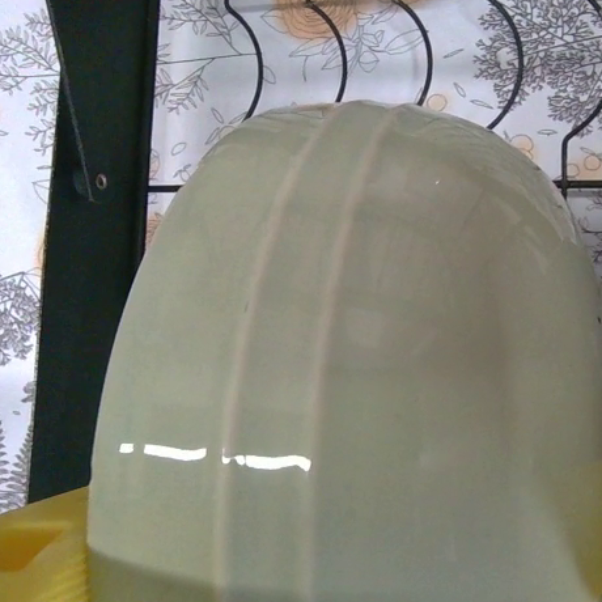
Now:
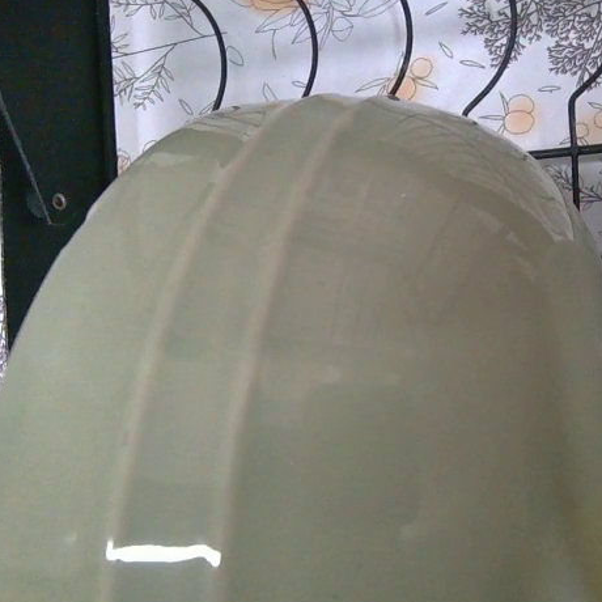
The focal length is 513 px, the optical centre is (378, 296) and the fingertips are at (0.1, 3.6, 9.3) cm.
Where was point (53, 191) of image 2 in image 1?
[96, 172]
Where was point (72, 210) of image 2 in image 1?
[111, 189]
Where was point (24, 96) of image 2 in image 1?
[83, 84]
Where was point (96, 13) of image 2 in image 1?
[148, 24]
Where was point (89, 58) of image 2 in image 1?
[139, 62]
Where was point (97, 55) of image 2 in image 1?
[144, 58]
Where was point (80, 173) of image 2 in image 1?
[120, 159]
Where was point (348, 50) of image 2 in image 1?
[372, 81]
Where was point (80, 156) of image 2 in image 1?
[121, 145]
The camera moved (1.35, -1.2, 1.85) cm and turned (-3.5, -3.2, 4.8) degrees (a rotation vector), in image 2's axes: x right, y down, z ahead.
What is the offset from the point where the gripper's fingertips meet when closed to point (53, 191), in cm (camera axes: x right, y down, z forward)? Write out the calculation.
Match in image 1: (96, 172)
Lens distortion: small
Without the rotation = (96, 172) rotated by (3.5, 3.2, -4.8) degrees = (118, 165)
Disparity in x = 118 - 53 = 65 px
Pixels from centre = 118 - 378 = -260 px
Depth = (focal length * move right - pixels from centre * move ahead) / disparity = (513 * 1.35 - (-260) * 1.85) / 65 = (692.55 - (-481)) / 65 = 1173.55 / 65 = 18.1 cm
Right of the camera: about -11.7 cm
Down from the camera: about -3.7 cm
From the fingertips = (right, down, depth) - fingertips = (-11.7, -3.7, 18.1) - (0.1, 3.6, 9.3) = (-11.8, -7.3, 8.8) cm
Between the fingers? no
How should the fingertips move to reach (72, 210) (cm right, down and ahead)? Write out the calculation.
Match in image 1: (111, 189)
Lens distortion: small
Without the rotation = (111, 189) rotated by (3.5, 3.2, -4.8) degrees = (134, 181)
Disparity in x = 134 - 72 = 62 px
Pixels from centre = 134 - 378 = -244 px
Depth = (focal length * move right - pixels from centre * move ahead) / disparity = (513 * 1.35 - (-244) * 1.85) / 62 = (692.55 - (-451.4)) / 62 = 1143.95 / 62 = 18.5 cm
Right of the camera = (x - centre x) * depth / focal length = (72 - 378) * 18.5 / 513 = -11.0 cm
Down from the camera = (y - centre y) * depth / focal length = (210 - 296) * 18.5 / 513 = -3.1 cm
From the fingertips = (right, down, depth) - fingertips = (-11.0, -3.1, 18.5) - (0.1, 3.6, 9.3) = (-11.1, -6.7, 9.2) cm
Between the fingers? no
